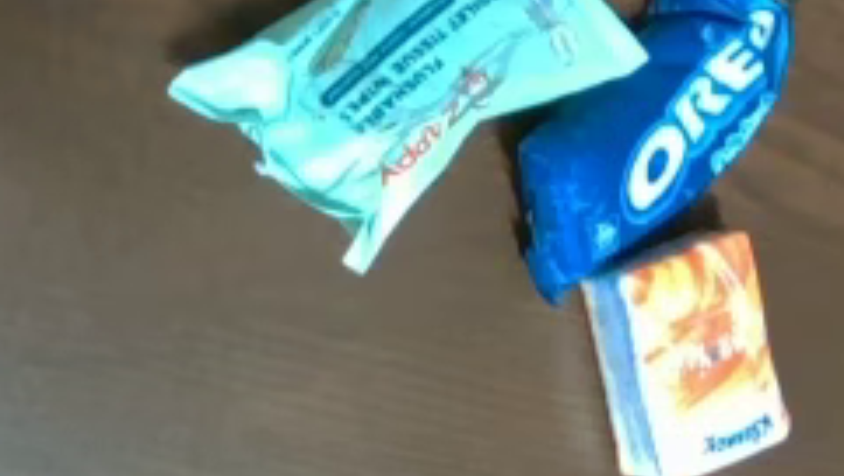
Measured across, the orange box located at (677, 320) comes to 5.4 cm.
